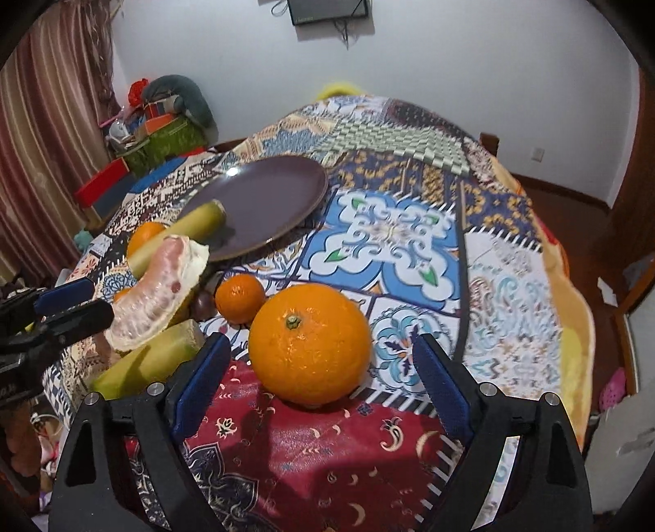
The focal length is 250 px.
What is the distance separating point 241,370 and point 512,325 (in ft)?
0.652

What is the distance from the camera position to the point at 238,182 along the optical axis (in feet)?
1.056

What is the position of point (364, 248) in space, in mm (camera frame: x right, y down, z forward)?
(36, -19, 203)

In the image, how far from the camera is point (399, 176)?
274 millimetres

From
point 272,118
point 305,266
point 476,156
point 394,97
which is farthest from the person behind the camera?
point 272,118

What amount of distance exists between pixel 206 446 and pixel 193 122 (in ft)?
6.019

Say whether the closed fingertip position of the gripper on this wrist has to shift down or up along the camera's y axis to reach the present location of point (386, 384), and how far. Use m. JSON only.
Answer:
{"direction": "down", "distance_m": 0.029}

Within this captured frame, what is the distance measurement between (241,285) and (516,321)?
20.9 centimetres

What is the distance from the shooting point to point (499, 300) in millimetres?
163

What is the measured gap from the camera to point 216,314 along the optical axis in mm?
192

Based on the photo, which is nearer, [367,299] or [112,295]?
[367,299]

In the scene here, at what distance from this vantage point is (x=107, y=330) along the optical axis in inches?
5.91

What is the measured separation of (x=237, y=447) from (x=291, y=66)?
1575mm

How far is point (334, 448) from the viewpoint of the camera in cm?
11.0

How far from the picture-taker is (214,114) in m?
1.376

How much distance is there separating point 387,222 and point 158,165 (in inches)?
63.84

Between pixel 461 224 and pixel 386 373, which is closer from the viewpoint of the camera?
pixel 386 373

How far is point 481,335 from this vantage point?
5.89 inches

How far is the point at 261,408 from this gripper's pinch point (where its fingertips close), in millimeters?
57

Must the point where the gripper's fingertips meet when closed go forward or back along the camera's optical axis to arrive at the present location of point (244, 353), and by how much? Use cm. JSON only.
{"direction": "forward", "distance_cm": 3.1}

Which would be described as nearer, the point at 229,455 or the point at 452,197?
the point at 229,455

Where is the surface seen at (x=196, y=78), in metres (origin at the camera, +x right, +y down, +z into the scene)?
(-0.816, -1.276, 1.163)

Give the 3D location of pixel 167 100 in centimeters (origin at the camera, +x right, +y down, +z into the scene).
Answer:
(-99.5, -111.7, 114.0)

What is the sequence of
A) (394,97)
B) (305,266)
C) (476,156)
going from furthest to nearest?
(394,97)
(476,156)
(305,266)

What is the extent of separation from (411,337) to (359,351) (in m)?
0.053

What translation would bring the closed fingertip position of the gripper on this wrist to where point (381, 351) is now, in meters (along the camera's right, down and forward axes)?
(0.036, 0.012, 0.017)

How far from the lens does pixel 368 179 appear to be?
286 mm
